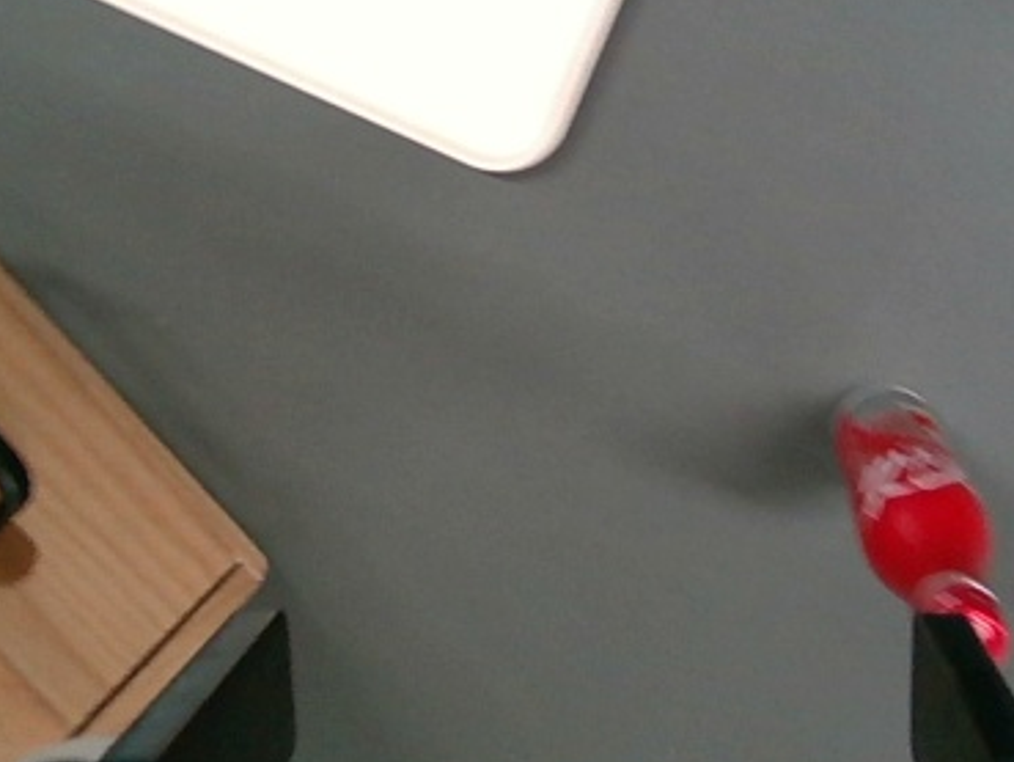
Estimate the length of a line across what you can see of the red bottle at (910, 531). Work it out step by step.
Real span ~ 5.0 cm
Opposite edges: (864, 545), (986, 510)
Span in pixels = sqrt((986 - 864)**2 + (545 - 510)**2) = 127 px
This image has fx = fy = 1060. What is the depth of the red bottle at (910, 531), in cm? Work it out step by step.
Distance from the camera = focal length * real span / span in pixels = 1060 * 5.0 / 127 = 41.7 cm
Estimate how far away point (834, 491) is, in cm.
54.6
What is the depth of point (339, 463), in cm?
55.7
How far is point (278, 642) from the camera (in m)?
0.140
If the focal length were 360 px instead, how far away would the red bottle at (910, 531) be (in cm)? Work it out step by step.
Distance from the camera = focal length * real span / span in pixels = 360 * 5.0 / 127 = 14.2 cm
